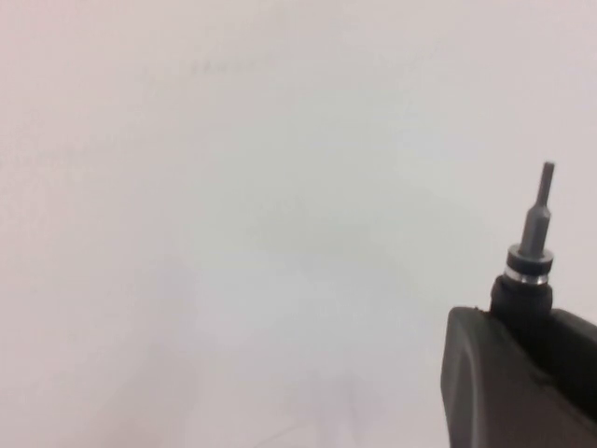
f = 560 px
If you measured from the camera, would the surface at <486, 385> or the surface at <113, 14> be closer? The surface at <486, 385>
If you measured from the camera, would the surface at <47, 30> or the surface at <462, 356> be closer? The surface at <462, 356>
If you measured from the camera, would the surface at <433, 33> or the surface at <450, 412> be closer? The surface at <450, 412>
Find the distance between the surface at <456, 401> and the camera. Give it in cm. 10.3 cm
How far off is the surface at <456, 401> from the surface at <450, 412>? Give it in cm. 0.7 cm
